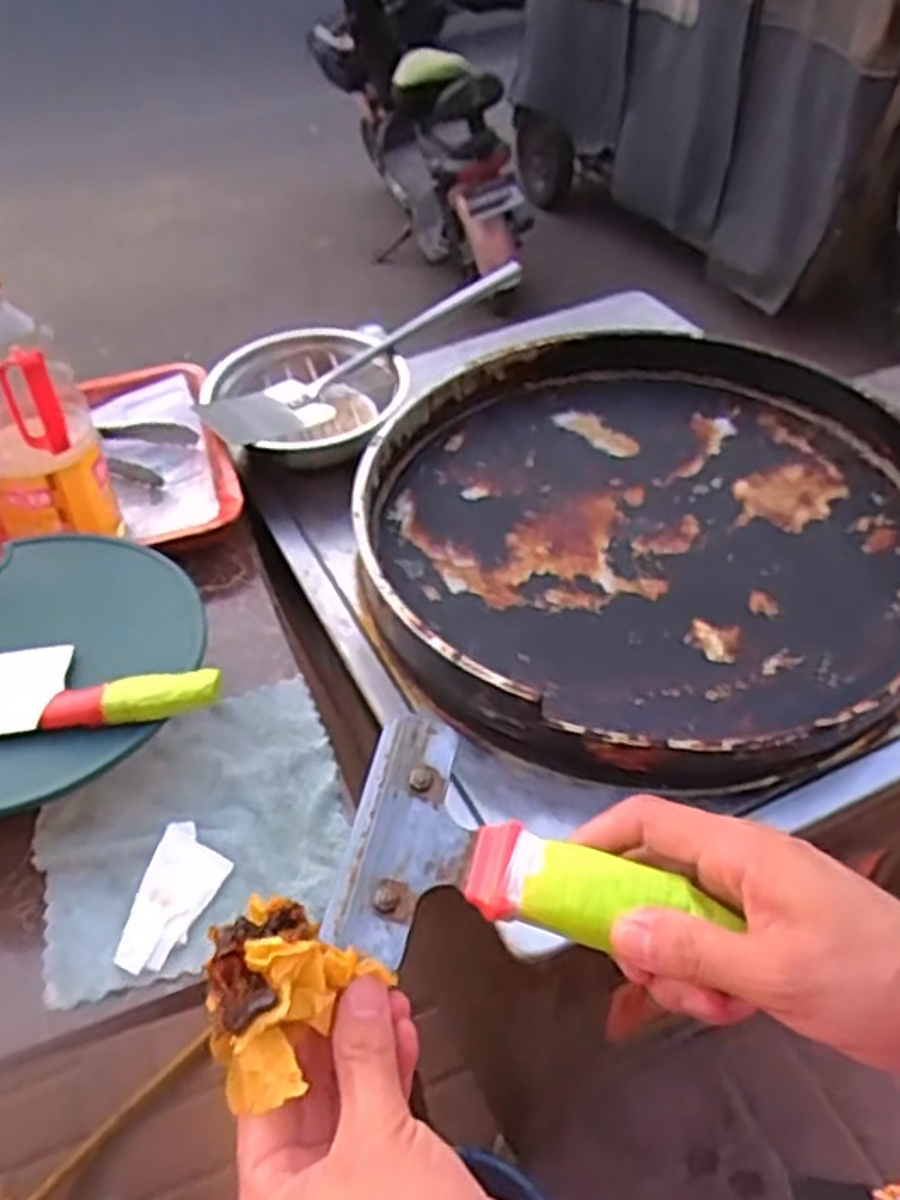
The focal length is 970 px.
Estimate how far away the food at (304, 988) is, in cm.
32.9
